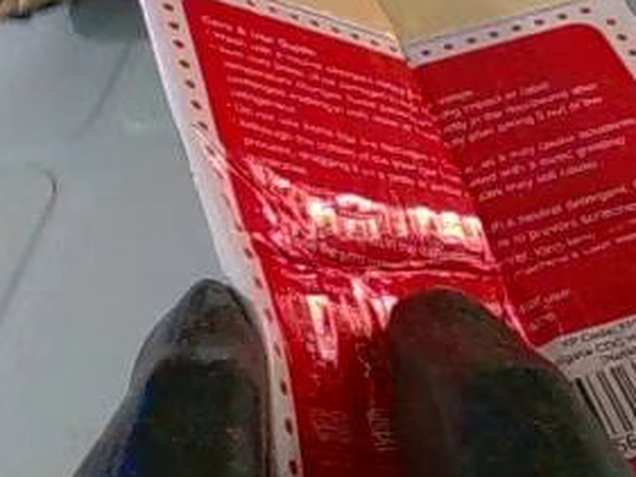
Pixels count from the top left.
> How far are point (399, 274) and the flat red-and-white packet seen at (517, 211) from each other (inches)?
0.8in
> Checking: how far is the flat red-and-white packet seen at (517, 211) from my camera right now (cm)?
12.5cm
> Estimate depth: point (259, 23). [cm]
14.1cm
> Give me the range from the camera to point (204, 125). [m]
0.120m
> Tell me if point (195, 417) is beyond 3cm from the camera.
yes
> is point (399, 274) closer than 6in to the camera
yes
